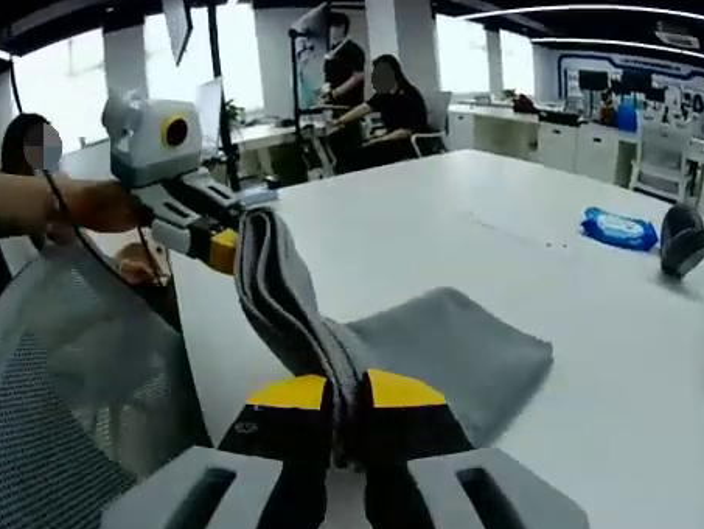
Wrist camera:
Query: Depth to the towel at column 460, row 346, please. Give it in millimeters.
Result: 328
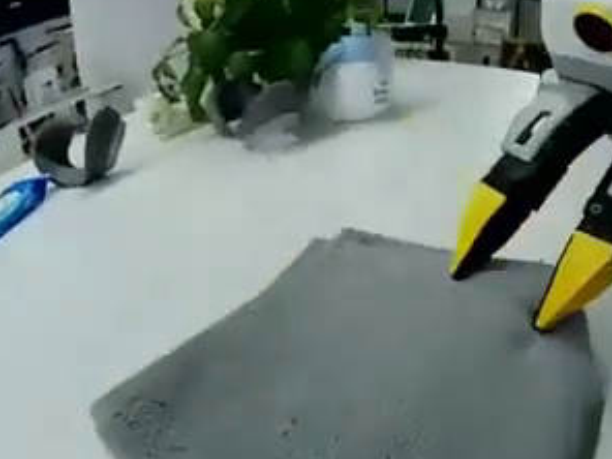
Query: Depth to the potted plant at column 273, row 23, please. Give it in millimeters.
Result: 596
